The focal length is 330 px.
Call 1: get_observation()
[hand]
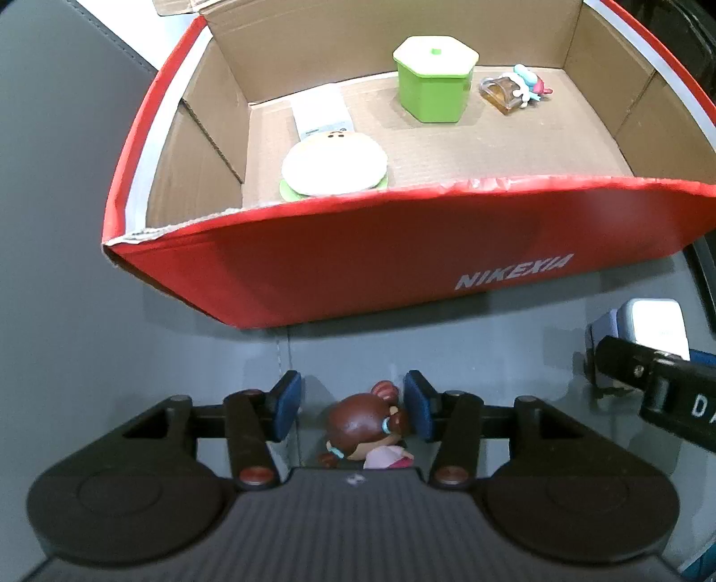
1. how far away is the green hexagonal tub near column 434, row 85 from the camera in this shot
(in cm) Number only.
17.3
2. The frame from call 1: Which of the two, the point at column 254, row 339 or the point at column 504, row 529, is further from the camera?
point at column 254, row 339
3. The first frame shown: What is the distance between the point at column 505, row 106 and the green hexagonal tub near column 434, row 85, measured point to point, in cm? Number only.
7.3
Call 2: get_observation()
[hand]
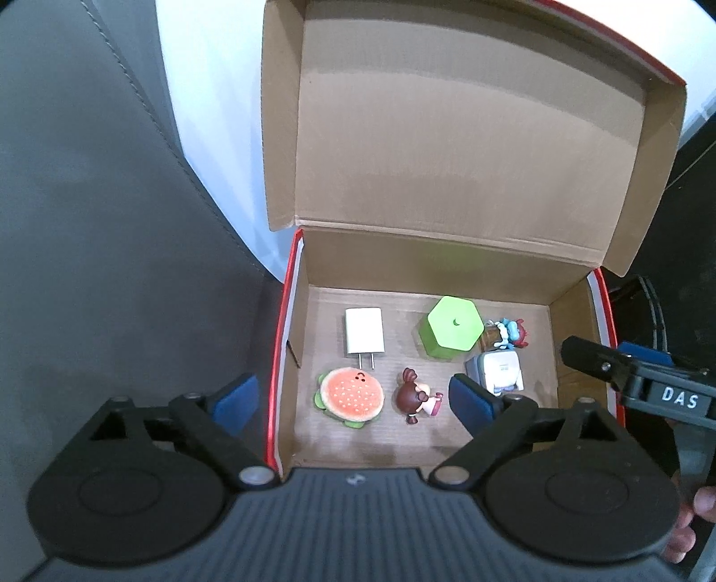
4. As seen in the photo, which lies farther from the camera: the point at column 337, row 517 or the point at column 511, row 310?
point at column 511, row 310
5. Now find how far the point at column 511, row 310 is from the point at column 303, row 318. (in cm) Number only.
23.4
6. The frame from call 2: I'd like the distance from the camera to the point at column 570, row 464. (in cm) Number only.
5.7
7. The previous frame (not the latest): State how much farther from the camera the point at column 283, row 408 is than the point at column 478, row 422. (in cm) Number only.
2.9
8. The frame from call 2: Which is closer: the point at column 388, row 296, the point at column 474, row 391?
point at column 474, row 391
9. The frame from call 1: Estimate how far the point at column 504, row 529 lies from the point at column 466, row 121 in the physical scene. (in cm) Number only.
24.9
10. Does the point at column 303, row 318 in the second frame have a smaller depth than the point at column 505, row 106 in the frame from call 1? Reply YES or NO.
NO
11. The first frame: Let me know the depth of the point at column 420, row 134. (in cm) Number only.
20.9
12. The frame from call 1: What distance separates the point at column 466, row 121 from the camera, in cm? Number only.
20.9
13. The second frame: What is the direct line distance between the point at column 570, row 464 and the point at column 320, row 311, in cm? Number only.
32.0
